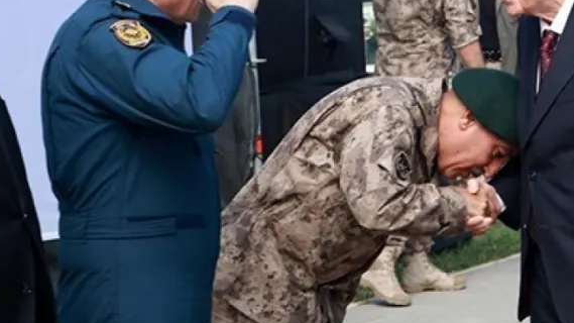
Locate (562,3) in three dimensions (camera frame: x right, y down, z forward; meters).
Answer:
(0.76, -0.43, 4.42)

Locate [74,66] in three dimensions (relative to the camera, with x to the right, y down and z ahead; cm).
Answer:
(-47, -21, 363)

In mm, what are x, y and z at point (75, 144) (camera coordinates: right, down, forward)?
(-471, -38, 3661)

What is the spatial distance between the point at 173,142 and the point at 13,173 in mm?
391

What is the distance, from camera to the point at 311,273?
411cm

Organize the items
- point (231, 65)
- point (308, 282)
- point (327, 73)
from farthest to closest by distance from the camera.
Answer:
1. point (327, 73)
2. point (308, 282)
3. point (231, 65)

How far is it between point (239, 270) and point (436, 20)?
5012 millimetres

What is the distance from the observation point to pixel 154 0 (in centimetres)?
370

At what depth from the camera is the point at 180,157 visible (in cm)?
371

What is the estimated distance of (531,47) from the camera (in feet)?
14.9

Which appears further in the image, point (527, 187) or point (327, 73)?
point (327, 73)

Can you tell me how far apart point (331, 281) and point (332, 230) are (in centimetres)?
23

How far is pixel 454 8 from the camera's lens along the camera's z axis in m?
8.86

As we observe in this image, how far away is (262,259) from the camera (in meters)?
4.11

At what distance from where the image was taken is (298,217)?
158 inches

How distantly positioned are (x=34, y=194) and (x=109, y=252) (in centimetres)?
249

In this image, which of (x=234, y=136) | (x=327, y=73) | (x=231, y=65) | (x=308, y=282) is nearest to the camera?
(x=231, y=65)

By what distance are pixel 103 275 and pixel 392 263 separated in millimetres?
5029

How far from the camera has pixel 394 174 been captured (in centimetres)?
378

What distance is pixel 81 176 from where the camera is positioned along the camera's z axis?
366cm

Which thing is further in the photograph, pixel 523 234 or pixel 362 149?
pixel 523 234

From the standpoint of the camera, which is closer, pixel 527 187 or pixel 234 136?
pixel 527 187

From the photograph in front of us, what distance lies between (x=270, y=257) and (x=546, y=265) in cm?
82
